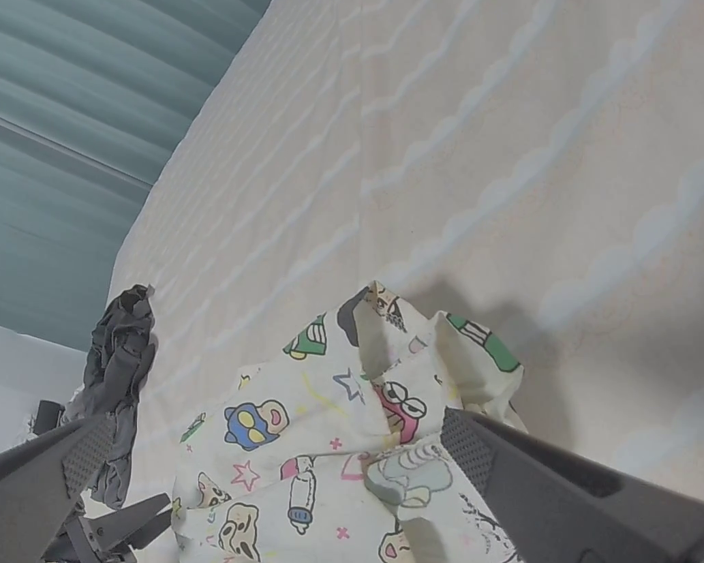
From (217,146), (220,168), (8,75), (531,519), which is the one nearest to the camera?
(531,519)

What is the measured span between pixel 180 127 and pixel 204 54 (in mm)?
354

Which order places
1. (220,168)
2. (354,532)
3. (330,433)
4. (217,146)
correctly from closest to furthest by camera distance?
(354,532)
(330,433)
(220,168)
(217,146)

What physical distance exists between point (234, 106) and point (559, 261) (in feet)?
2.634

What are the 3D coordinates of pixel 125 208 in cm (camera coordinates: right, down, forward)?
(-114.7, -36.5, 153.4)

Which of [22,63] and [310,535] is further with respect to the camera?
[22,63]

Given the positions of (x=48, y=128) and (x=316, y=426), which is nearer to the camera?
(x=316, y=426)

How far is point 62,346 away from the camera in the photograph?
208.0 centimetres

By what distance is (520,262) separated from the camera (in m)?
0.195

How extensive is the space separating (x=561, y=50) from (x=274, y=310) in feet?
1.044

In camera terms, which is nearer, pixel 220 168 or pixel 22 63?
pixel 220 168

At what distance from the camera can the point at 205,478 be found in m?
0.262

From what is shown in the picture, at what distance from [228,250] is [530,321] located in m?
0.406

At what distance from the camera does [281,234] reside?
0.387 meters

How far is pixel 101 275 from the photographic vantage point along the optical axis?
1773 millimetres

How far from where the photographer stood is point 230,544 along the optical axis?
0.649ft

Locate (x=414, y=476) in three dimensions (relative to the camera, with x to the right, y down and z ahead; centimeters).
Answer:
(3.2, 9.1, 16.0)

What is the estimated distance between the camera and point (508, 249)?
0.661 feet

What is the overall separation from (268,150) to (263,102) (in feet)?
0.591

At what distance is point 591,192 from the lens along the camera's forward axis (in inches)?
6.74

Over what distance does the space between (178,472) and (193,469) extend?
0.036m

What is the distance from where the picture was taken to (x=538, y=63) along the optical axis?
0.202m

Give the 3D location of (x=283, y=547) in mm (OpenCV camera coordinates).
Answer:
(-31, 155, 178)
